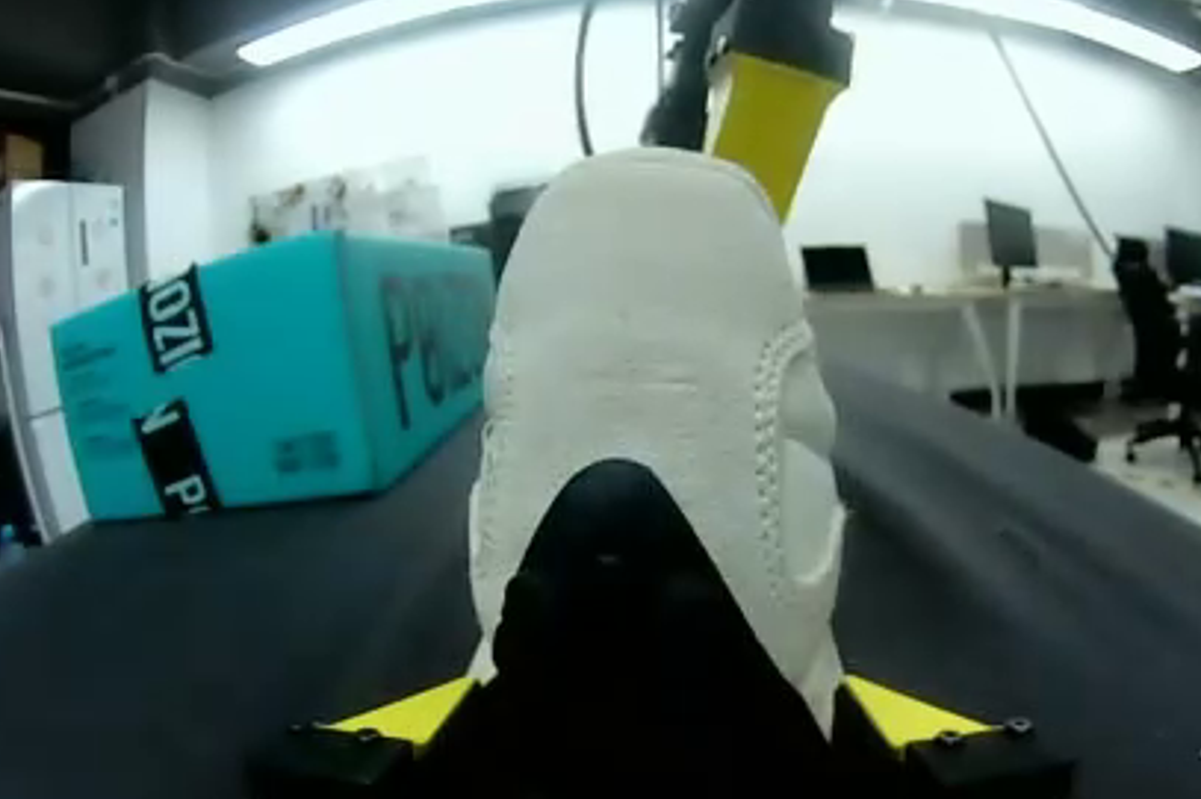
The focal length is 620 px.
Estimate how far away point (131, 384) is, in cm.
30.2
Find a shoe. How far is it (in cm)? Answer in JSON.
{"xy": [650, 337], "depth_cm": 9.3}
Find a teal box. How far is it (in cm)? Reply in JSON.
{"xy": [290, 370], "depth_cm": 31.3}
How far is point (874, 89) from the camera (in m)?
2.837
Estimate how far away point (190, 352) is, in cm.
30.2
